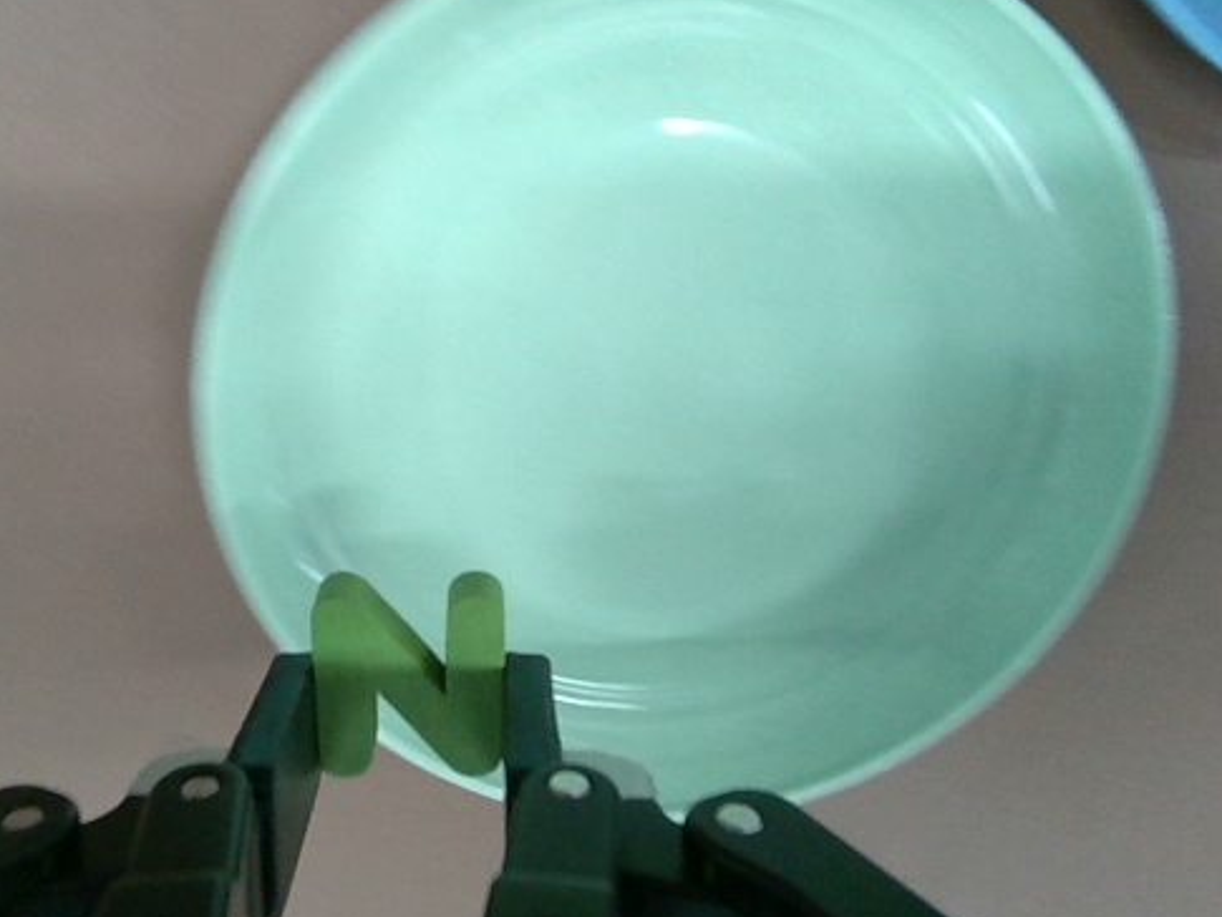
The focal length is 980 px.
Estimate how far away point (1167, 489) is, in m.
0.24
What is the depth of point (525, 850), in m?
0.10
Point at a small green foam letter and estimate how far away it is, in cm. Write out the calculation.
Position in the image: (369, 656)
Endpoints: (316, 673), (502, 673)
Apparent size = 502 - 316 = 186 px
Real size ~ 2.9 cm
Depth = focal length * real size / apparent size = 980 * 2.9 / 186 = 15.3 cm
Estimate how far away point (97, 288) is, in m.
0.21
